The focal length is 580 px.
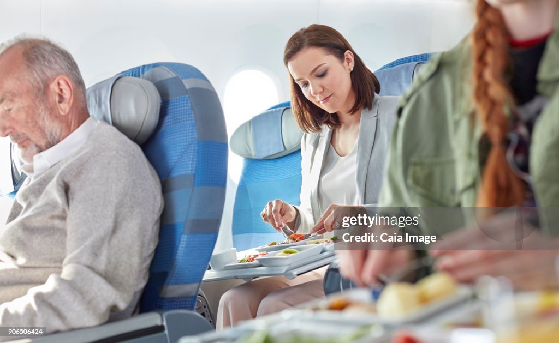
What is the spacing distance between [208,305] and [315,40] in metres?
1.00

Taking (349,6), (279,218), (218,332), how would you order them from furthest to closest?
1. (349,6)
2. (279,218)
3. (218,332)

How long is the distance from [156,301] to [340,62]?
1.15 meters

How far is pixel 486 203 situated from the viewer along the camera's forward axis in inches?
25.4

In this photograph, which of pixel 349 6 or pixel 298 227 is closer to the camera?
pixel 298 227

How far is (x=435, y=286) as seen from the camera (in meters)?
0.53

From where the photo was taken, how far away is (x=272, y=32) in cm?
438

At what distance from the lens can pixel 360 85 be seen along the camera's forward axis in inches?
82.7

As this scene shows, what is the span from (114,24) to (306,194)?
2326 millimetres

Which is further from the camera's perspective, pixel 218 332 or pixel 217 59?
pixel 217 59

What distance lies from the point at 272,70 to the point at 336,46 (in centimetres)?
225

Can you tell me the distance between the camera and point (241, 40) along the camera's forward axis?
4.27 metres

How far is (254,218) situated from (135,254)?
5.14 ft

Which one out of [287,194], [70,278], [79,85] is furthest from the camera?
[287,194]

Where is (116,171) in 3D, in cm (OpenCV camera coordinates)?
(-38, 0, 135)

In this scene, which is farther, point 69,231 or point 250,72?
point 250,72

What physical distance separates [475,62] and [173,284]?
921 millimetres

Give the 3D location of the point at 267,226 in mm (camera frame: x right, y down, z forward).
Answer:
(-56, 263, 2768)

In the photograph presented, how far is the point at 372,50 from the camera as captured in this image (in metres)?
4.87

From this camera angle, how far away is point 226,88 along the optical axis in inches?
166

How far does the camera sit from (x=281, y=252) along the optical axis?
5.56ft

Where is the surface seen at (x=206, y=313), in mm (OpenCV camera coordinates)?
(-247, 477, 1952)

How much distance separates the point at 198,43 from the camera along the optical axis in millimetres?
4164
